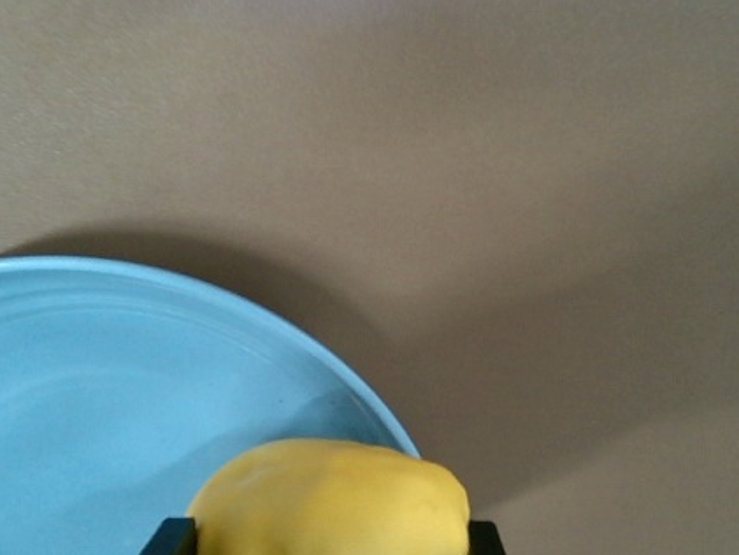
Tell me which of pixel column 281, row 517 and pixel column 662, row 392 sits nearer to the lens.
Pixel column 281, row 517
Please report the distance between the lens and pixel column 209, row 141.
17.7 cm
How far away from the viewer does pixel column 529, row 338 sit?
19.4 cm
At what distance from the camera does pixel column 538, row 190 appear?
18.1 cm
What is the distance between the camera and pixel column 295, row 197?
18.1 cm
